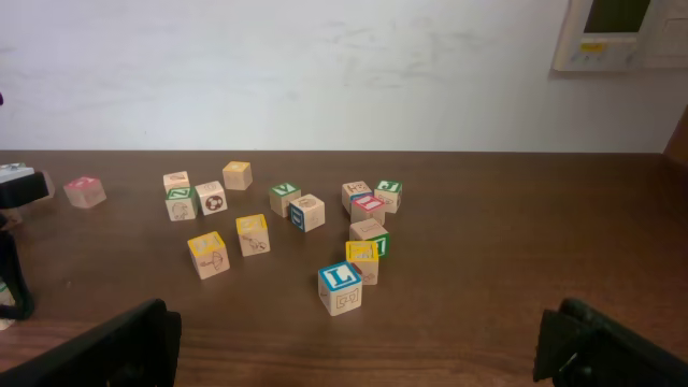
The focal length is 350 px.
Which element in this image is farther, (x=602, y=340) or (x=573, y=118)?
(x=573, y=118)

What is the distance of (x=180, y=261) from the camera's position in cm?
36.8

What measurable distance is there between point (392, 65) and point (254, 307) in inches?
16.88

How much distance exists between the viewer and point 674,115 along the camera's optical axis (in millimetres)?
603

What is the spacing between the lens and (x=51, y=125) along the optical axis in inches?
24.15

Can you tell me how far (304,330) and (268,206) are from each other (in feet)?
0.685

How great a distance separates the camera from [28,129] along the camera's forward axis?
0.619 meters

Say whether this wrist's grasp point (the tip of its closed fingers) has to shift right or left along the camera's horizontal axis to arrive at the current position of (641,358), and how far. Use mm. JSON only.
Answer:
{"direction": "right", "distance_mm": 55}

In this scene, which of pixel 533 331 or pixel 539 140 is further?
pixel 539 140

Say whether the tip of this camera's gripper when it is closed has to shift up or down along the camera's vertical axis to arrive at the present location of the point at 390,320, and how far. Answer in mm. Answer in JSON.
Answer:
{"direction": "down", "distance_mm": 76}

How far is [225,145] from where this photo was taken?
631 millimetres

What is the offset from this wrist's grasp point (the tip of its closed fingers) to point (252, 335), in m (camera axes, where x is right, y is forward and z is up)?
(-0.073, 0.192, -0.084)

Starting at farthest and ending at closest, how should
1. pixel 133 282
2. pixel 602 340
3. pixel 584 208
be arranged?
pixel 584 208
pixel 133 282
pixel 602 340

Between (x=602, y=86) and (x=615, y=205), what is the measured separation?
0.771 feet

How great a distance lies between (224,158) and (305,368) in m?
0.429

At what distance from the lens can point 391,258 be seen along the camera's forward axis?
372mm

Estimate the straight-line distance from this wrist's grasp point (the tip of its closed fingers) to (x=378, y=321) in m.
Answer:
0.221

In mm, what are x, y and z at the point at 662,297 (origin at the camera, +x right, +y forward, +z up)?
(303, 325, -99)

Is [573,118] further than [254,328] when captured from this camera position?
Yes

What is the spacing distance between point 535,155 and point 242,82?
52.5 cm

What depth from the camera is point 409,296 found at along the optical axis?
32.5cm

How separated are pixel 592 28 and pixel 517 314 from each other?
48.3 centimetres

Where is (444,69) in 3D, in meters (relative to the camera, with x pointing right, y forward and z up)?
(0.169, 0.566, 0.200)

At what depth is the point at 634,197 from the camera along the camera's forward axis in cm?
48.8

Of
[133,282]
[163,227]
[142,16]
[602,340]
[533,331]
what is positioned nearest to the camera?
[602,340]

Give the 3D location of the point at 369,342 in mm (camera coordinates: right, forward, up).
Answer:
(23, 282, -122)

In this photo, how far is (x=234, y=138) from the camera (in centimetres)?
62.4
